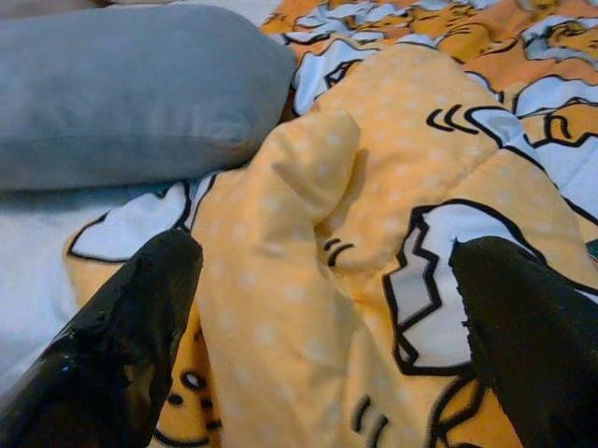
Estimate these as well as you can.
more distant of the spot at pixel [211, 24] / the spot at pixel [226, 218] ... the spot at pixel [211, 24]
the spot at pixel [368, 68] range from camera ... 15.0 in
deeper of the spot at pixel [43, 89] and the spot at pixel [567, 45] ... the spot at pixel [567, 45]
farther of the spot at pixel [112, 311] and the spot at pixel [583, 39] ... the spot at pixel [583, 39]
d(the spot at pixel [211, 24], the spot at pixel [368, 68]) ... 6.1 in
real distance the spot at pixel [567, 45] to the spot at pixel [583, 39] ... 1.0 in
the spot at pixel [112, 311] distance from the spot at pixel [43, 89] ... 12.5 in
